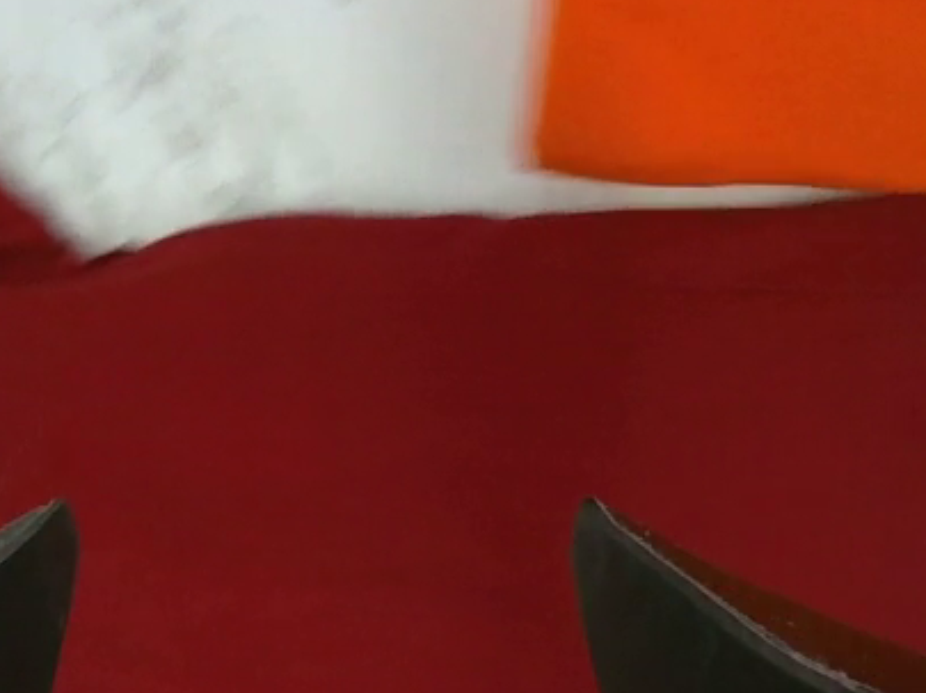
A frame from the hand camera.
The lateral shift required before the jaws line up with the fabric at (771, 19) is 15.0 cm right.
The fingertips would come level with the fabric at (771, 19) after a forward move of 20.6 cm.
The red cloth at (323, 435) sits 23.0 cm from the gripper's fingertips.
